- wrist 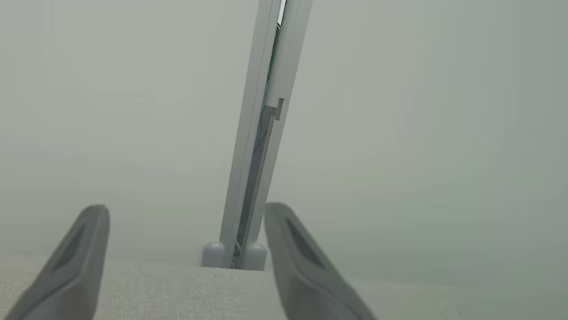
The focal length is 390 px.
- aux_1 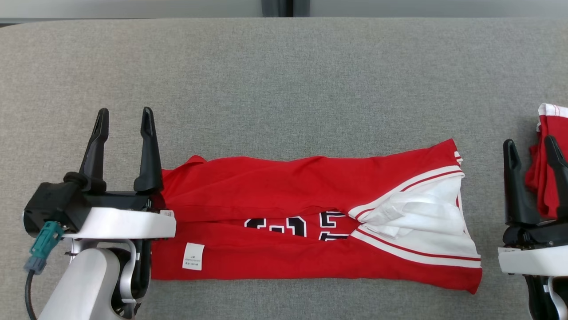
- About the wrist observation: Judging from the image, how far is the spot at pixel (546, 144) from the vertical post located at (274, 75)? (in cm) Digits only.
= 50.6
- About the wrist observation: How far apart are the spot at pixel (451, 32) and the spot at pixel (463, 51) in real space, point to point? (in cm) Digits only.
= 3.9
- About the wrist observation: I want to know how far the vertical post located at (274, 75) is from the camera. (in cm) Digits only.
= 66.2
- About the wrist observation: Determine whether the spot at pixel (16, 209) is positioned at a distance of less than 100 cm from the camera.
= Yes
